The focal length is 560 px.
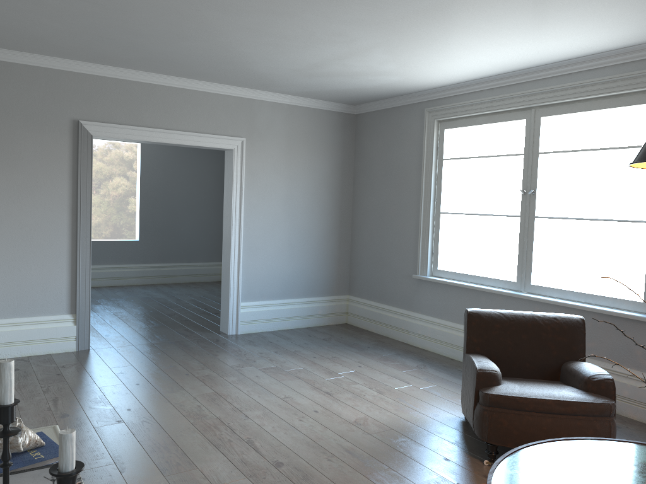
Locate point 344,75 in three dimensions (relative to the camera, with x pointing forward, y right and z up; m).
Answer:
(5.34, 0.21, 1.56)

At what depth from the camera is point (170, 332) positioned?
6.28 m

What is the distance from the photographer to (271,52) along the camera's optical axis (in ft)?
15.2

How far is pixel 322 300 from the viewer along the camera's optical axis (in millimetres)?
6923

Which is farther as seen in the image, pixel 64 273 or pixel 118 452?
pixel 64 273

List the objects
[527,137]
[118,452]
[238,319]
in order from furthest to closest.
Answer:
[238,319]
[527,137]
[118,452]

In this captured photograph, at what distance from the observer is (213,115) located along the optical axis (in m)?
6.01

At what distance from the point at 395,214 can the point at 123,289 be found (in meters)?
5.01

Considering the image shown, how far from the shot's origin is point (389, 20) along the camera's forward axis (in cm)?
373

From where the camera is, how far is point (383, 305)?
21.6 feet

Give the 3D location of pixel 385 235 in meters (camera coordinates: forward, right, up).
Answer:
(6.57, 0.73, 0.04)

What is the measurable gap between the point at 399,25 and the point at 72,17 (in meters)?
2.28

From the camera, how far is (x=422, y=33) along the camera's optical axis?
3974 mm

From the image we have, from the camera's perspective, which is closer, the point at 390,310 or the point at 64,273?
the point at 64,273

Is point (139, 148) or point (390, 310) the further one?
point (139, 148)

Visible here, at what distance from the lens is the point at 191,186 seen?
10096 mm

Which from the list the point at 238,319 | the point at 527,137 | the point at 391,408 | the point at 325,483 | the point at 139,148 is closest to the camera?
the point at 325,483

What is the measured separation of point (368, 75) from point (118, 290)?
578 cm

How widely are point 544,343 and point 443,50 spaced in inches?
91.8

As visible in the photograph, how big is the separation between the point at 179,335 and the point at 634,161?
5.20 metres

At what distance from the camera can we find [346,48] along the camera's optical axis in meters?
4.44

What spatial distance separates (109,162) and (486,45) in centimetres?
923

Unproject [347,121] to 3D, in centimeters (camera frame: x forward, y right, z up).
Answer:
(698, 30, 145)
